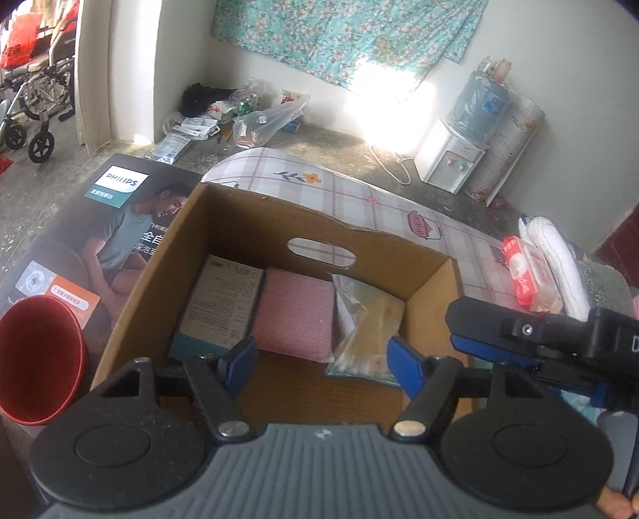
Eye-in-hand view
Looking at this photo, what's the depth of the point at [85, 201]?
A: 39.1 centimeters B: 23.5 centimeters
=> A
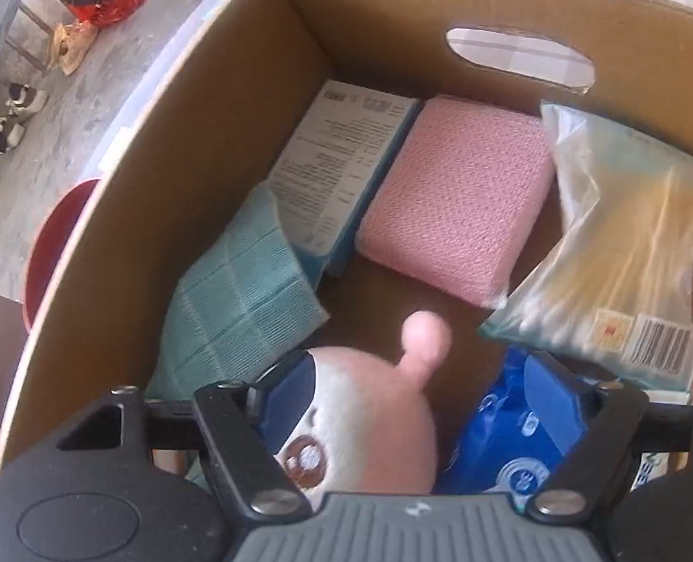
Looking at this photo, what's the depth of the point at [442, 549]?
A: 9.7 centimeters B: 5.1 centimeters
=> B
